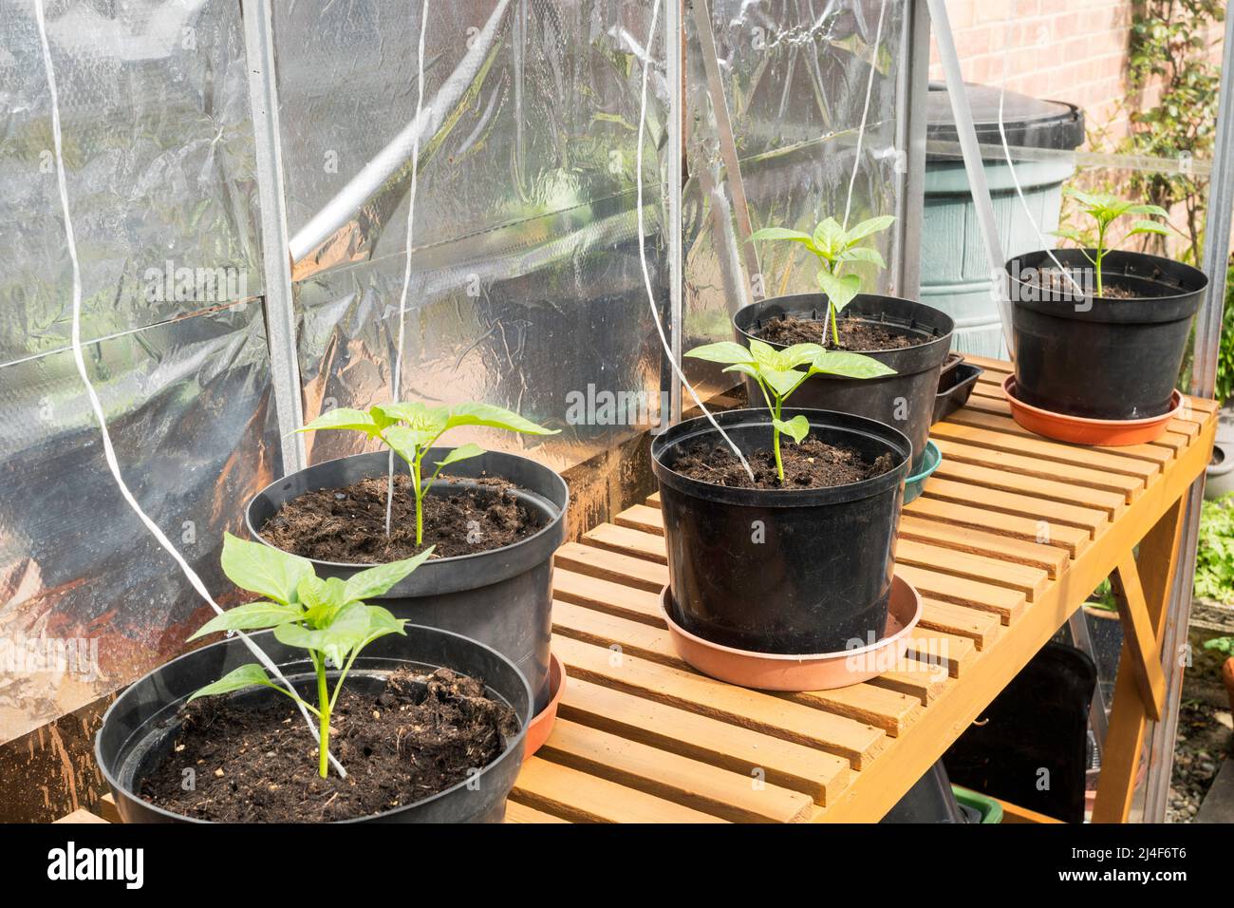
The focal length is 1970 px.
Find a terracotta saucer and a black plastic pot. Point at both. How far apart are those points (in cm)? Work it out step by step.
Terracotta saucer: pixel (801, 665), depth ≈ 150.3 cm
Black plastic pot: pixel (416, 652), depth ≈ 133.1 cm
Difference in the image plane ≈ 27.7 cm
Depth difference = 150.3 - 133.1 = 17.2 cm
Distance = √(difference in the image plane² + depth difference²) = √(27.7² + 17.2²) = 32.6 cm
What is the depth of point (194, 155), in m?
1.467
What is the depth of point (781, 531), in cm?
146.4
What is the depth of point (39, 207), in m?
1.396
